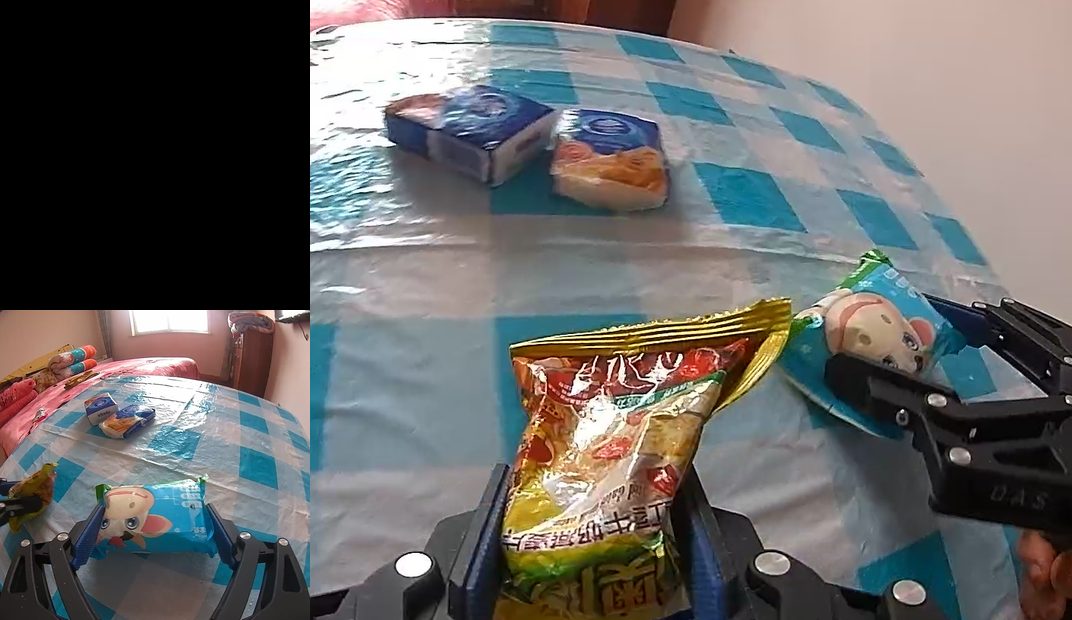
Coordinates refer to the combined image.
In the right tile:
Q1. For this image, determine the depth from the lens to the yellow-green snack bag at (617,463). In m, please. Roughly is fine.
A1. The camera is 0.10 meters from the yellow-green snack bag at (617,463).

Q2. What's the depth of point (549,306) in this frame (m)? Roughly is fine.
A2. Around 0.16 meters.

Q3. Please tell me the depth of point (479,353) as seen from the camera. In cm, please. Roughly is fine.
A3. 14 centimeters from the camera.

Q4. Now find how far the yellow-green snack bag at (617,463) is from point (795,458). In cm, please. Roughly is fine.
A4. About 9 centimeters, straight-line.

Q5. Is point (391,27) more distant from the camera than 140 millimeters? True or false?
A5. true

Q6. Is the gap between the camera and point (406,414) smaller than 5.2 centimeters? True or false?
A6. false

